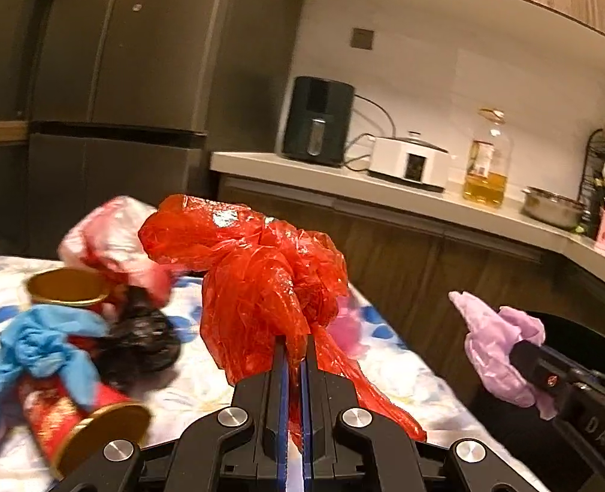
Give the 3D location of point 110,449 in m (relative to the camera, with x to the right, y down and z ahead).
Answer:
(-0.042, 0.044, 0.062)

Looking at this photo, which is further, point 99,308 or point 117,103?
point 117,103

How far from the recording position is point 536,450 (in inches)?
10.31

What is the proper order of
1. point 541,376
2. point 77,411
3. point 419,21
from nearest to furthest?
1. point 541,376
2. point 77,411
3. point 419,21

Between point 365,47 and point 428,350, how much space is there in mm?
1147

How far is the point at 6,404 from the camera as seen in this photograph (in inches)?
6.72

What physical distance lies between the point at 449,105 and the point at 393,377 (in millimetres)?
1238

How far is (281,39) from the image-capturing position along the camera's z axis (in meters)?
1.174

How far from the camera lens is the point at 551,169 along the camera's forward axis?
4.045 ft

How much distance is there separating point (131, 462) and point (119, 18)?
109.6 cm

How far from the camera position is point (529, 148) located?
1.239m

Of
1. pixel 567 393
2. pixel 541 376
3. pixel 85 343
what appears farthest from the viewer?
pixel 85 343

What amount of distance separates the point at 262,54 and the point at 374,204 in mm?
627

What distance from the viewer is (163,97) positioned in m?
0.808

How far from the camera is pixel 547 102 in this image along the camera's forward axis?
3.847 feet

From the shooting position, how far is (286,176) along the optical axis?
912 millimetres

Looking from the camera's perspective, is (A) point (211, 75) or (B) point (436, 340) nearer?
(A) point (211, 75)

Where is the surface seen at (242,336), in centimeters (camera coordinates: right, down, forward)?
(-2.1, 3.2, 12.4)

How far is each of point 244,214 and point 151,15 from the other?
0.923m

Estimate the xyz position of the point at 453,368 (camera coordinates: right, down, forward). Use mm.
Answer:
(435, 346, 941)

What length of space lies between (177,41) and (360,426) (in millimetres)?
941

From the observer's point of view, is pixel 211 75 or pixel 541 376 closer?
pixel 541 376

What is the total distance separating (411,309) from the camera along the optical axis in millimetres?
929
